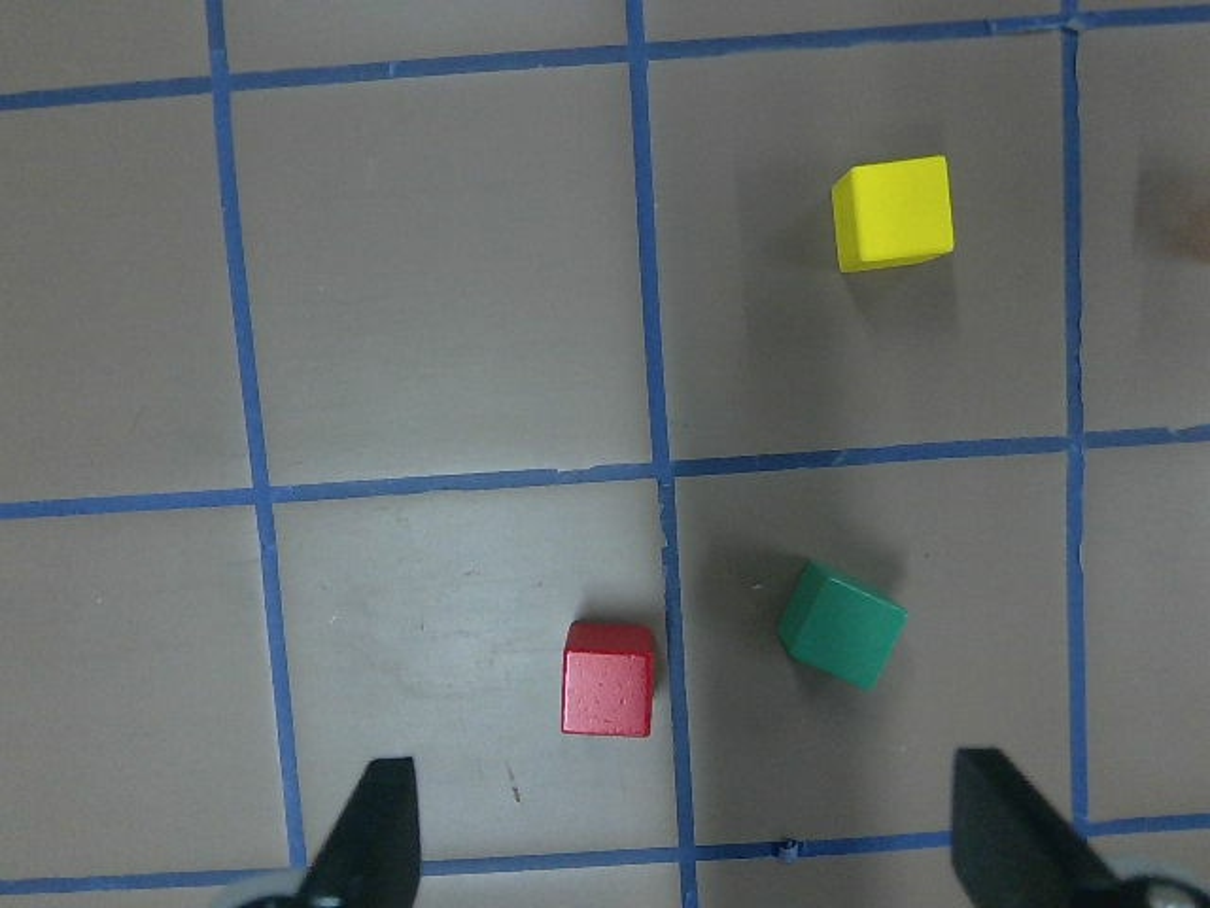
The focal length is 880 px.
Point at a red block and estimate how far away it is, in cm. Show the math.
Location: (607, 657)
Endpoints: (606, 734), (610, 624)
Apparent size = √((610 - 606)² + (734 - 624)²) = 110 px
Real size ≈ 6.4 cm
Distance = focal length · real size / apparent size = 880 · 6.4 / 110 = 51.2 cm
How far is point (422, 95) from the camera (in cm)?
49.8
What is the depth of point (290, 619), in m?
0.527
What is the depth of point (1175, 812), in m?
0.533
